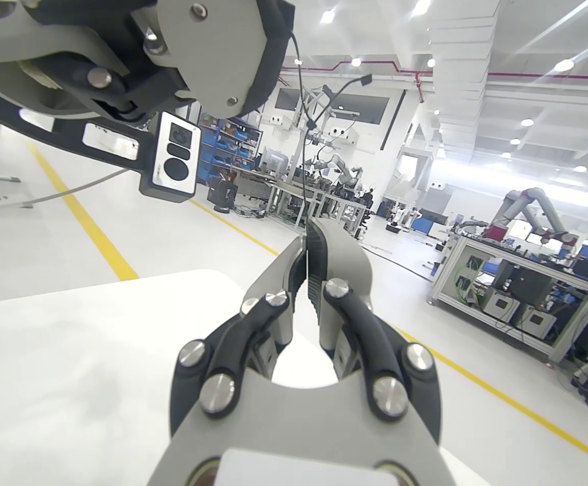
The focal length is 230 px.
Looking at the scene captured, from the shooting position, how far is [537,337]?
2.28 meters

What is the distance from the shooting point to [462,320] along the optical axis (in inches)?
104.35

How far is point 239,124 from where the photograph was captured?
5269 mm

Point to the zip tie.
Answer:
(304,180)

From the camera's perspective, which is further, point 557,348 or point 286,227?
point 286,227

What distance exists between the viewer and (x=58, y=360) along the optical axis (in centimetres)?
29.4

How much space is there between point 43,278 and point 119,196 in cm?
181.9

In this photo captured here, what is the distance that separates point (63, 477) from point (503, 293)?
339.7 centimetres

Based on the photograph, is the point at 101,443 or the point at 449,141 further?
the point at 449,141

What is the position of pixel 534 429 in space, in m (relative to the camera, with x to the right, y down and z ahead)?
(1.494, 1.148, 1.358)

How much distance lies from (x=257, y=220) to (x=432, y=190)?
222.94 inches

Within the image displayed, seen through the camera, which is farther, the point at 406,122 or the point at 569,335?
the point at 406,122

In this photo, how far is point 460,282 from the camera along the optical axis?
8.589 feet

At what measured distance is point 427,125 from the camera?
20.908ft

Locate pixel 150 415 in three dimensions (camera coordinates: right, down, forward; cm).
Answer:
(-15.9, 19.1, 27.1)

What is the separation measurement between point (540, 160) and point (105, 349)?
8.72 metres

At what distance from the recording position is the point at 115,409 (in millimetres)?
266

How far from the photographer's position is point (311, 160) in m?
3.90
